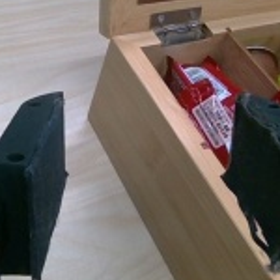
i need the depth for point (94, 25)
(Unit: centimeters) Digits only. -> 33.7
Estimate the distance between the camera and the box at (187, 210). (Unit: centimeters) Digits only. -> 20.1
How far into the scene is point (170, 62), counting from the camera? (Unit: centimeters) Digits only. -> 24.0
